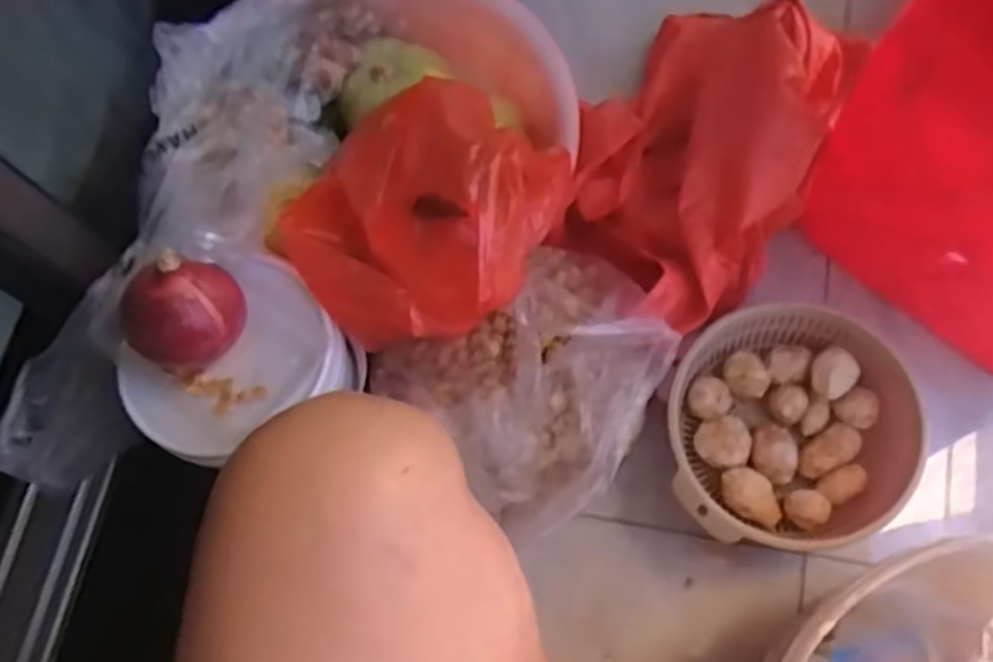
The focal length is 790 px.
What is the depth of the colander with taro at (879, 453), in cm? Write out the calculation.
Edge pixels: (667, 426), (924, 426)
True size ≈ 22.8 cm
Size in the image = 924 − 667 = 257 px
Depth = focal length × true size / size in the image = 790 × 22.8 / 257 = 70.1 cm
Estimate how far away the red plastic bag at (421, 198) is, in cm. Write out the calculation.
Edge pixels: (521, 132), (343, 331)
True size ≈ 20.1 cm
Size in the image = √((521 − 343)² + (331 − 132)²) = 267 px
Depth = focal length × true size / size in the image = 790 × 20.1 / 267 = 59.5 cm
